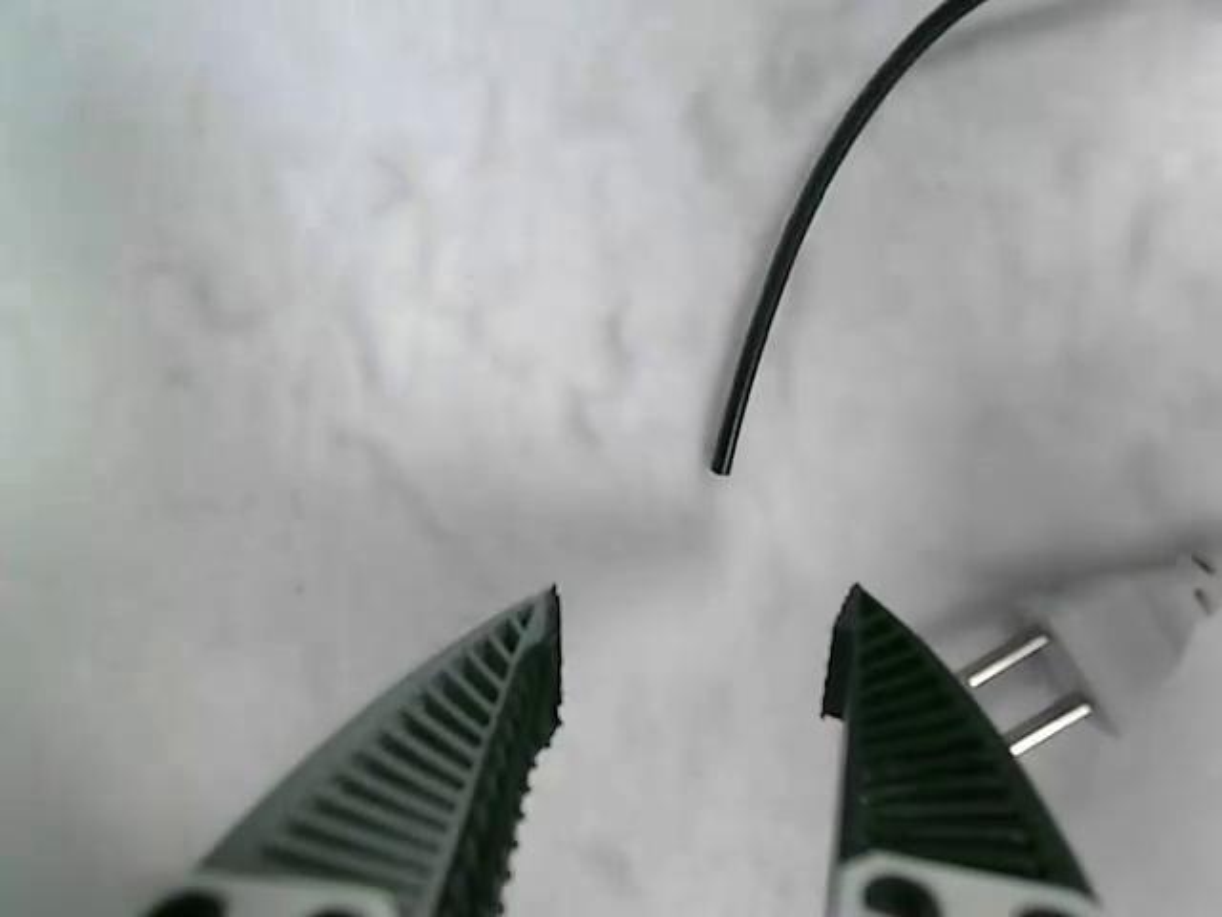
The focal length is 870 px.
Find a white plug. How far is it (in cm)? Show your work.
Pixel: (1114, 635)
Edges: (1082, 584), (1120, 733)
Size in pixels = √((1120 − 1082)² + (733 − 584)²) = 154 px
True size ≈ 2.3 cm
Distance = focal length × true size ÷ size in pixels = 870 × 2.3 ÷ 154 = 13.0 cm
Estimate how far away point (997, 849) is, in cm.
8.2
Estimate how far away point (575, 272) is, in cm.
13.8
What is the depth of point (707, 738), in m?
0.140
